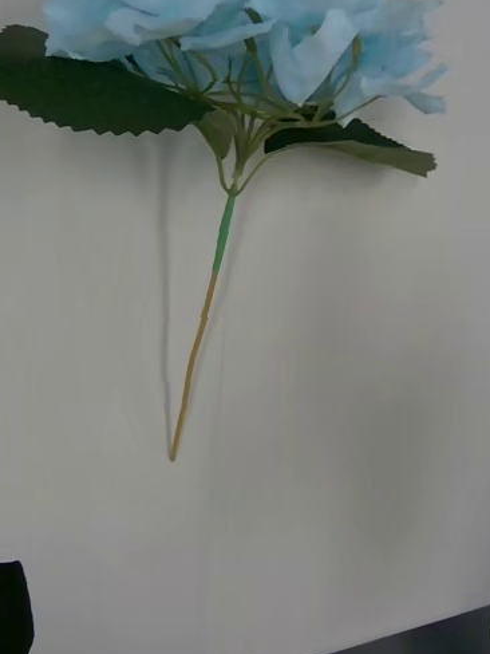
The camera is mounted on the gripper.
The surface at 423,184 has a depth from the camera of 0.34 m.
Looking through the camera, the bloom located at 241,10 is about 0.18 m away.
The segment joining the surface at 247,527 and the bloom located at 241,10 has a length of 0.33 m.
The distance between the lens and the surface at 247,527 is 0.38 m.
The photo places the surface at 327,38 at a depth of 0.18 m.
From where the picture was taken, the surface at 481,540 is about 0.48 m away.
